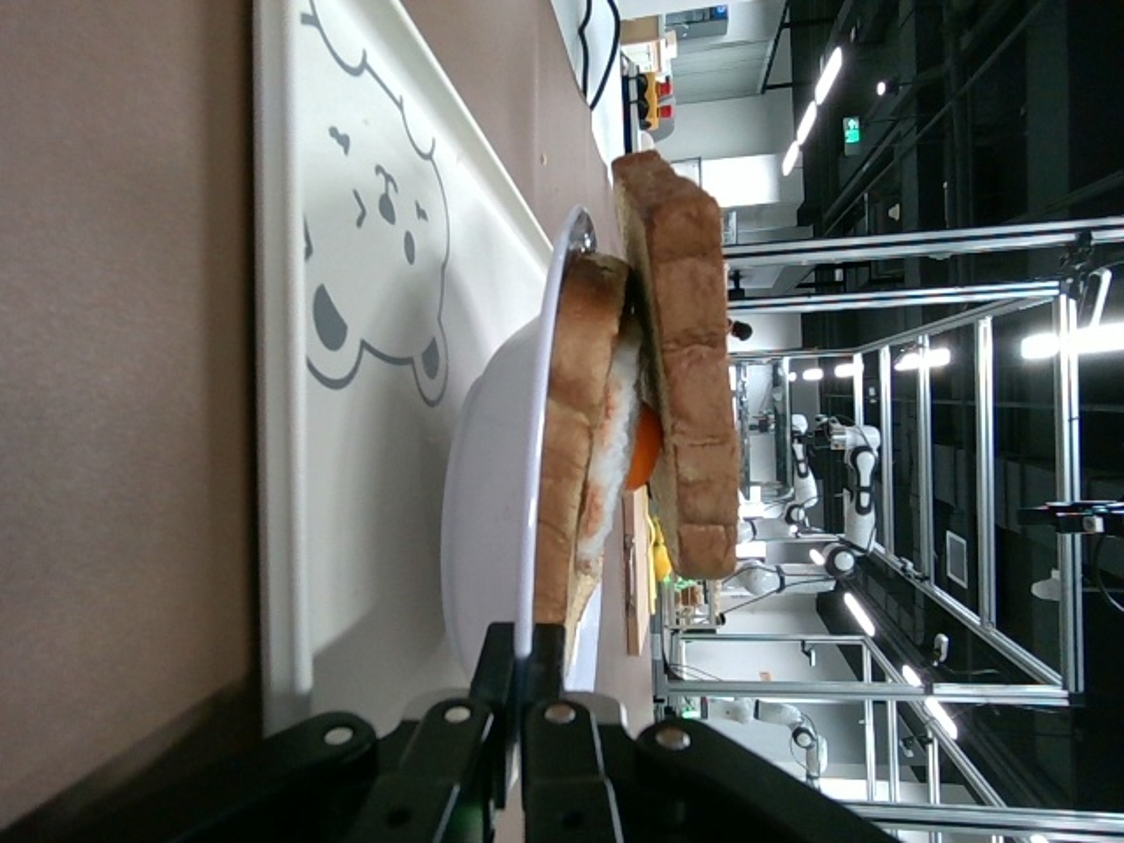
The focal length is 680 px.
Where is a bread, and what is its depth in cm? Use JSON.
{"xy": [670, 218], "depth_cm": 16.5}
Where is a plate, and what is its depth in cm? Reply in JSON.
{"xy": [489, 510], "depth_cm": 17.8}
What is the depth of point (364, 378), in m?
0.188
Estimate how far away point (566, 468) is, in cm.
16.9
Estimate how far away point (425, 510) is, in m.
0.228
